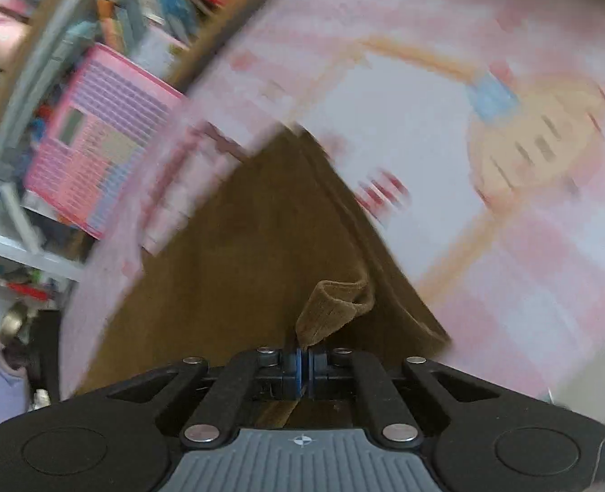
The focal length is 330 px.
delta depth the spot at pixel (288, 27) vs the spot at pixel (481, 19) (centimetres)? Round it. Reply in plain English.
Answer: The camera's distance to the spot at pixel (288, 27) is greater than its distance to the spot at pixel (481, 19) by 18 centimetres.
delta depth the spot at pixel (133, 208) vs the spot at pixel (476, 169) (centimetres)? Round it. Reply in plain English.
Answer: The camera's distance to the spot at pixel (133, 208) is greater than its distance to the spot at pixel (476, 169) by 33 centimetres.
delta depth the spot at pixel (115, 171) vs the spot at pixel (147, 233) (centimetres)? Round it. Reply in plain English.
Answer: The camera's distance to the spot at pixel (115, 171) is greater than its distance to the spot at pixel (147, 233) by 11 centimetres.
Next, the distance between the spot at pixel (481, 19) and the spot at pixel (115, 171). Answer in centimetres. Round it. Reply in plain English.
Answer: The 3D distance between the spot at pixel (481, 19) and the spot at pixel (115, 171) comes to 58 centimetres.
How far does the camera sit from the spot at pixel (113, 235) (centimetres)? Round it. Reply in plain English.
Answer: From the viewpoint of this photo, the spot at pixel (113, 235) is 53 centimetres away.
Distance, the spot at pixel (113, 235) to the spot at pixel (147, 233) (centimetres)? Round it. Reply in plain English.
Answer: As the crow flies, the spot at pixel (113, 235) to the spot at pixel (147, 233) is 18 centimetres.
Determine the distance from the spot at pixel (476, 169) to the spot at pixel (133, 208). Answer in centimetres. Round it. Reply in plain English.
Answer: The distance from the spot at pixel (476, 169) to the spot at pixel (133, 208) is 49 centimetres.
